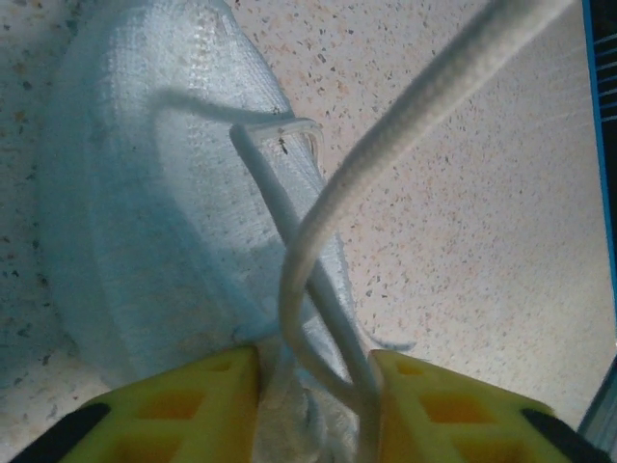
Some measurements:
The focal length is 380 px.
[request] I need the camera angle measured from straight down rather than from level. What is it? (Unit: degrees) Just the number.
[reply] 40
